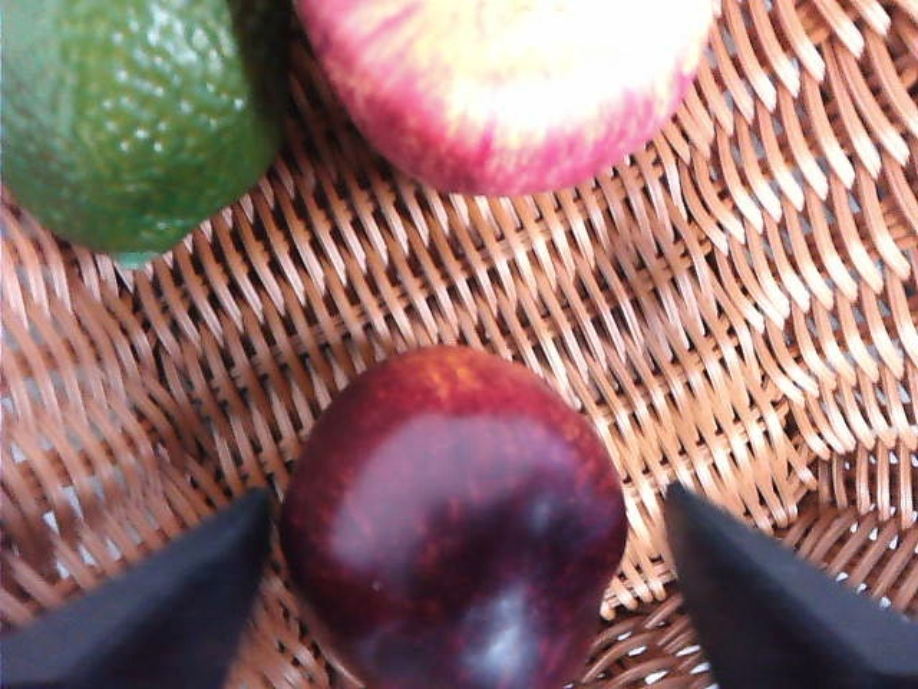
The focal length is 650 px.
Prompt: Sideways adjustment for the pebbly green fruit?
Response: 0.055 m left

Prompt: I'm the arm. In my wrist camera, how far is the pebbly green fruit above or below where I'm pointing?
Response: 0.069 m up

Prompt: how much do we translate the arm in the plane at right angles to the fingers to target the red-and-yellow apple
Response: 0.004 m right / 0.074 m up

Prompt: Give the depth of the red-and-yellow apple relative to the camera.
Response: approximately 0.091 m

